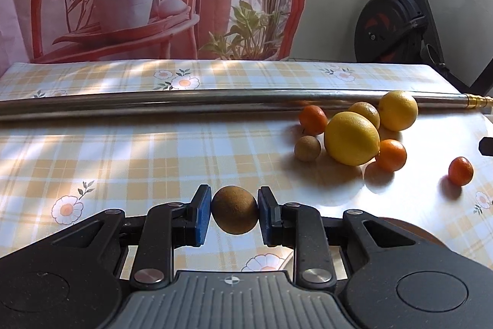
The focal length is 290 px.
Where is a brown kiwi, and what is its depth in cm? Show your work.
Position in the image: (235, 210)
Edges: (229, 185), (240, 234)
Span in the image = √((240 − 229)² + (234 − 185)²) = 50 px
Actual span ≈ 2.5 cm
Depth = focal length × actual span ÷ span in the image = 290 × 2.5 ÷ 50 = 14.5 cm
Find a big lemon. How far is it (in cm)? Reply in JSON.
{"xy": [351, 138], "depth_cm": 26.9}
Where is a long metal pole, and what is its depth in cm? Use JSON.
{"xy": [162, 99], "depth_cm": 31.3}
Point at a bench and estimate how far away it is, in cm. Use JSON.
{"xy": [124, 148], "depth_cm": 28.0}
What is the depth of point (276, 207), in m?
0.115
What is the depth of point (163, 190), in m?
0.248
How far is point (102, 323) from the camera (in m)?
0.042
